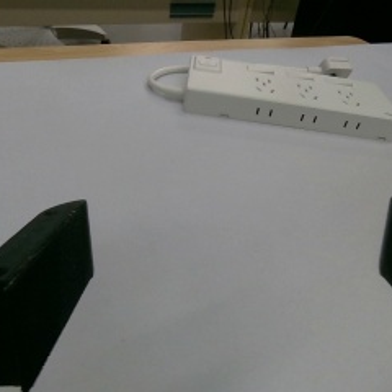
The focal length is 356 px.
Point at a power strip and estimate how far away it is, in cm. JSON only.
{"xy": [293, 101], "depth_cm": 33.4}
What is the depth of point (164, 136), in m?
0.308
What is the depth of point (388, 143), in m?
0.354
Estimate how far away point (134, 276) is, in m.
0.198
